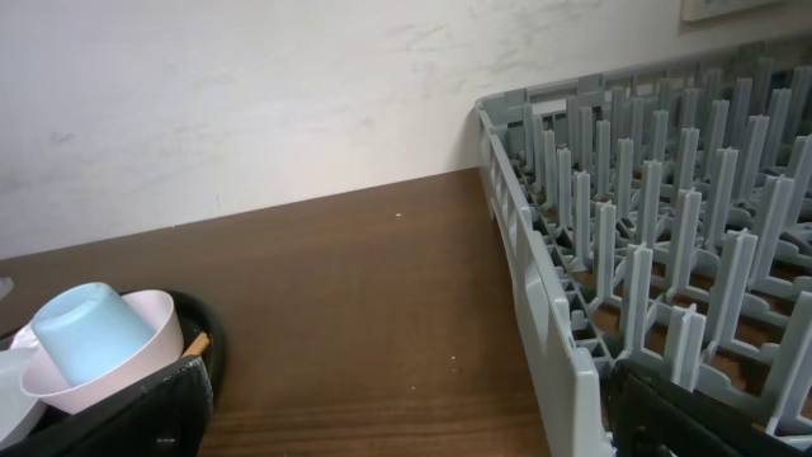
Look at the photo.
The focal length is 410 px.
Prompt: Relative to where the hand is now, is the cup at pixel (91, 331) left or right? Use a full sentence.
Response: The side of the gripper that the cup at pixel (91, 331) is on is the left.

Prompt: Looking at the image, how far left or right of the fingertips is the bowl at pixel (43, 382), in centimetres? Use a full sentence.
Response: I need to move sideways to line up with the bowl at pixel (43, 382), and the move is 28.8 cm to the left.

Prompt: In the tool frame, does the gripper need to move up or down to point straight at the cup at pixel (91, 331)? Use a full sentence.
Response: In the gripper's own frame, pointing straight at the cup at pixel (91, 331) requires the gripper to move down.

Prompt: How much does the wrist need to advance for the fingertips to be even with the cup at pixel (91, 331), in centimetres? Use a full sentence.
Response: Along the gripper's pointing direction, the cup at pixel (91, 331) lies ahead of the fingertips by 18.6 cm.

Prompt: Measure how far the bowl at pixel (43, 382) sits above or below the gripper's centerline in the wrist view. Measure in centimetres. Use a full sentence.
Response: The gripper-frame vertical offset from the gripper line to the bowl at pixel (43, 382) comes out to 17.8 cm down.

